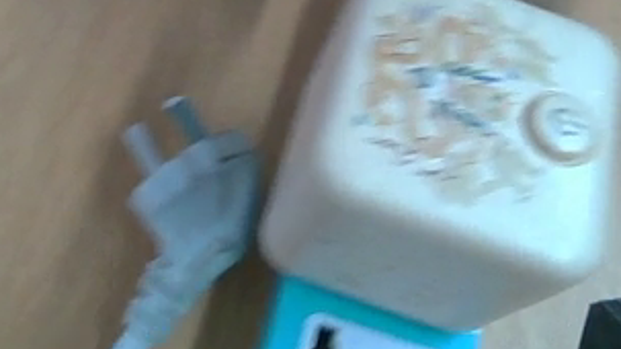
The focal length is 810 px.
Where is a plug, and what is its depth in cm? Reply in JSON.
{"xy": [195, 202], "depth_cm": 20.2}
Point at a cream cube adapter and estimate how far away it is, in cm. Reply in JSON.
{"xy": [441, 191], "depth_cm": 14.3}
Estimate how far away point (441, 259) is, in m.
0.150
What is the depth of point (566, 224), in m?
0.143
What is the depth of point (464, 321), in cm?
17.6
